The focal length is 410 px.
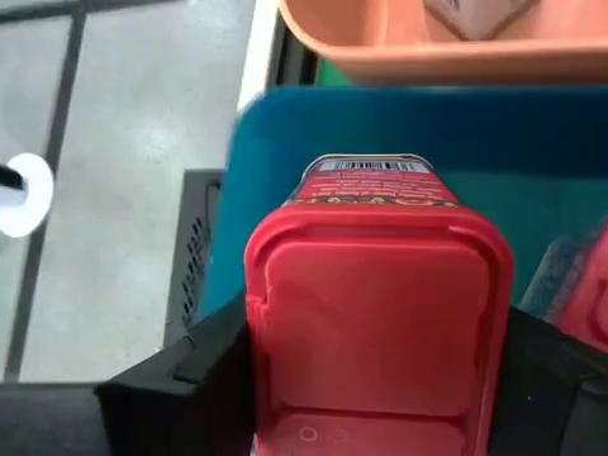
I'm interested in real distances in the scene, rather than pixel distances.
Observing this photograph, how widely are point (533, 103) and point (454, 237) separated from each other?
3.61 inches

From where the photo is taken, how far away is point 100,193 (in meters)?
1.396

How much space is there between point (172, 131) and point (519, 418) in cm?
138.7

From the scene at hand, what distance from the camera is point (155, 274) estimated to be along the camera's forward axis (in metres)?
1.269

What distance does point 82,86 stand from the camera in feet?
4.939

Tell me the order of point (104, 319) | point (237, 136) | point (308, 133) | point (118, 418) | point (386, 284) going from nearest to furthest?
point (118, 418) < point (386, 284) < point (237, 136) < point (308, 133) < point (104, 319)

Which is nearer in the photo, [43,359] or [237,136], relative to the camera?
[237,136]

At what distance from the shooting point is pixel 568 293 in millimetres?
95

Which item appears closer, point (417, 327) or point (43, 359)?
point (417, 327)

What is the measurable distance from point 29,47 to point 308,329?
6.695ft

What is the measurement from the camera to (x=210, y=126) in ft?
4.229

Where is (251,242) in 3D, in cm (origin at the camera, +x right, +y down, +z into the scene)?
(-0.9, 0.3, 7.5)

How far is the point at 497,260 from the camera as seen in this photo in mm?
69

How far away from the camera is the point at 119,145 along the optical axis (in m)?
1.400

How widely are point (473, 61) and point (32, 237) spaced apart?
1697mm

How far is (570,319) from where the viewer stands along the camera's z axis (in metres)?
0.089

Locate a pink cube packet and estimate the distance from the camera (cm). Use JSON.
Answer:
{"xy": [378, 316], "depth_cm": 7.3}

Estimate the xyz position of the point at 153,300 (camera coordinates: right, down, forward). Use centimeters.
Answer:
(-45.3, 22.1, 125.4)
